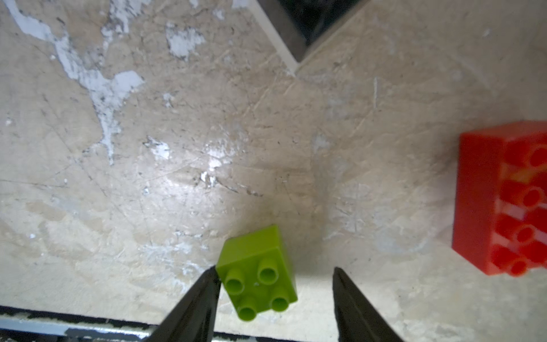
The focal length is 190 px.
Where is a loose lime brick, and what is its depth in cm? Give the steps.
Location: (257, 272)
Edge pixels: (222, 285), (289, 264)
Span in the image = √((289 − 222)² + (285 − 264)²) = 70 px
Actual span ≈ 3.1 cm
Distance from the camera = focal length × actual span / span in the image = 190 × 3.1 / 70 = 8.4 cm
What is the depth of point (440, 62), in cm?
8.6
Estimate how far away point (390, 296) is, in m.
0.12
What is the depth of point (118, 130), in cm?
9.2
